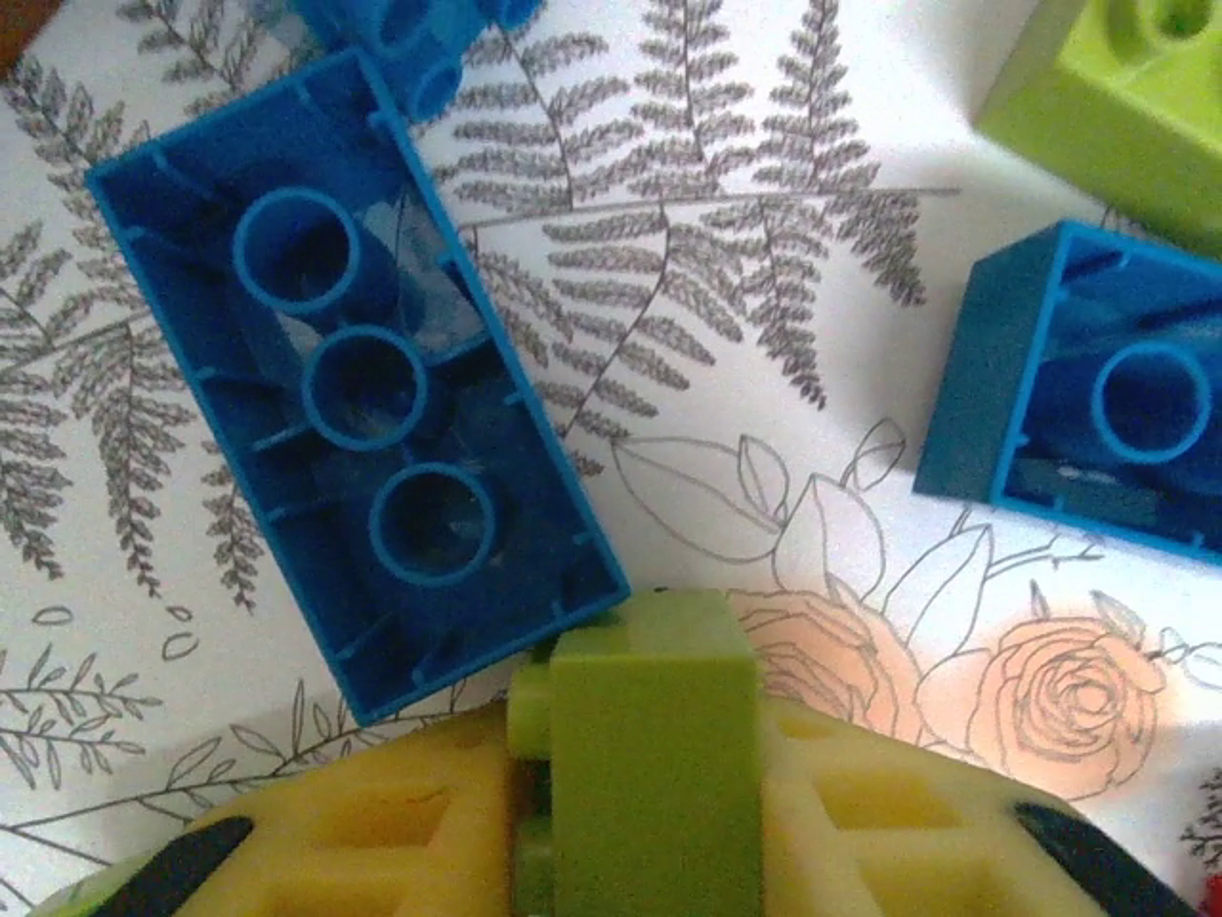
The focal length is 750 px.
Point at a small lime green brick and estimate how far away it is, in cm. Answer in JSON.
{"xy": [648, 717], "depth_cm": 6.9}
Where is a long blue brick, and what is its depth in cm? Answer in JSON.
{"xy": [354, 383], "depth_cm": 9.1}
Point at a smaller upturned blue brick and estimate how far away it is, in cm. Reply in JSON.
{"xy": [1098, 409], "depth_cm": 8.0}
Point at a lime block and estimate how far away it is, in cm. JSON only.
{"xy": [1127, 79], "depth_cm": 8.2}
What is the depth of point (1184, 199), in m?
0.093
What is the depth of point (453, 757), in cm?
7.5
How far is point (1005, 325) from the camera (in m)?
0.085
